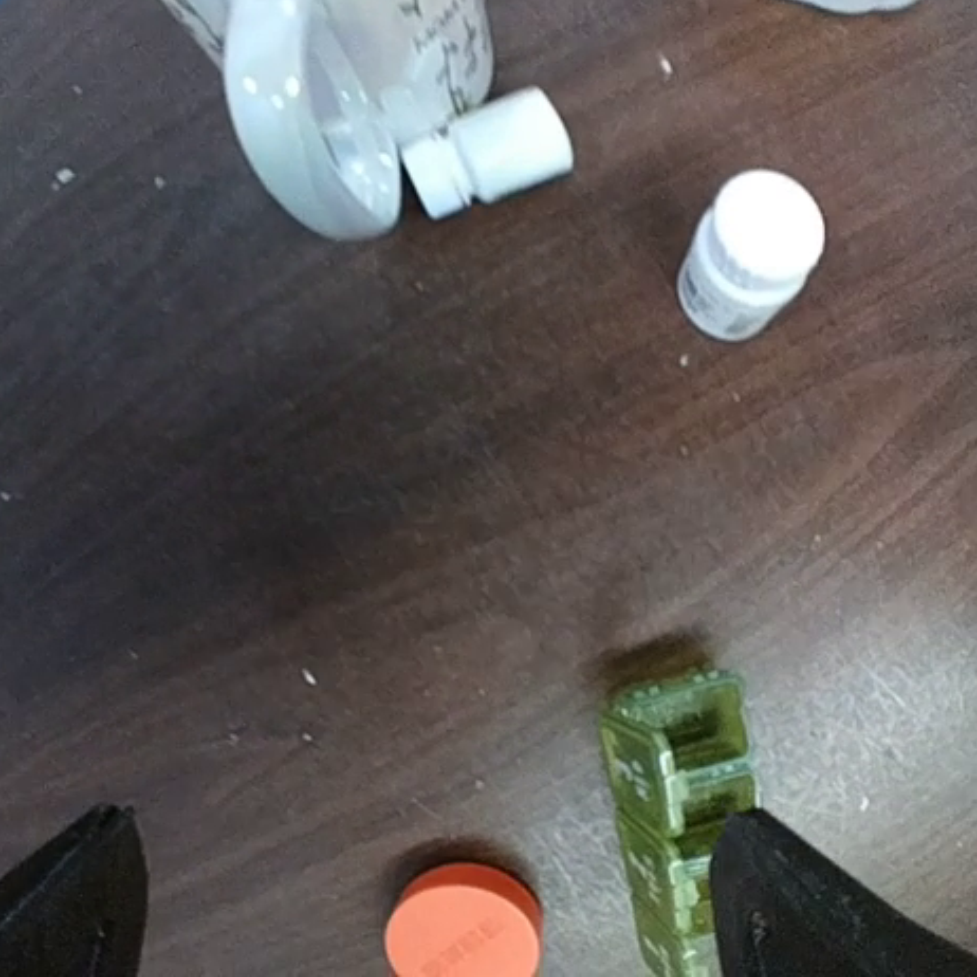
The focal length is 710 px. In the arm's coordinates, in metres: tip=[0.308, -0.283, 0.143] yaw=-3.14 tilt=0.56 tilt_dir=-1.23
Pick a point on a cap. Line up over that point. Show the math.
Cap: at (462, 923)
Spot straight below the gripper: (511, 696)
Error right in the image ≈ -0.012 m
Error up in the image ≈ -0.075 m
Image right, in the arm's axes = (cos(yaw), sin(yaw)) = (cos(-3.14), sin(-3.14)) = (-1.000, -0.002)
Image up, in the arm's axes = (-sin(yaw), cos(yaw)) = (0.002, -1.000)
Move = error right × image right + error up × image up = -0.012 × (-1.000, -0.002) + (-0.075) × (0.002, -1.000) = (0.012, 0.075) m
Goal = tip + move = (0.308, -0.283) + (0.012, 0.075) = (0.320, -0.208) m
Distance to move = √(0.012² + 0.075²) = 0.076 m
Already lined up (within 0.02 m)? 0.076 ≥ 0.02, so no
